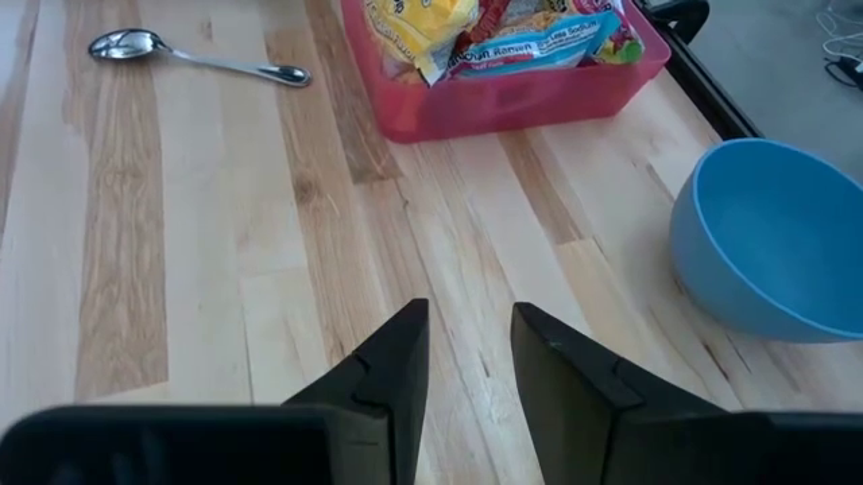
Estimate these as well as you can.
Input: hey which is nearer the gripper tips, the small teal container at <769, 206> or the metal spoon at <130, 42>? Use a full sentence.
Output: The fingertips lie closer to one of the small teal container at <769, 206> and the metal spoon at <130, 42>: the small teal container.
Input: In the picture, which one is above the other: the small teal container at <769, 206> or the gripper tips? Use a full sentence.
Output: The small teal container at <769, 206> appears above the gripper tips in the picture.
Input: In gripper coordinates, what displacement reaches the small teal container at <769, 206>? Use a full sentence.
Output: It's 10.0 inches to the right, 1.4 inches down and 9.2 inches forward in the gripper's frame.
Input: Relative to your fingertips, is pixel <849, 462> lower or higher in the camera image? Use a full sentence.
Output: Pixel <849, 462> is lower in the camera image.
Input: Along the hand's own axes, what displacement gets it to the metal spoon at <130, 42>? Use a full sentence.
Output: It's 10.2 inches to the left, 3.4 inches up and 11.7 inches forward in the gripper's frame.
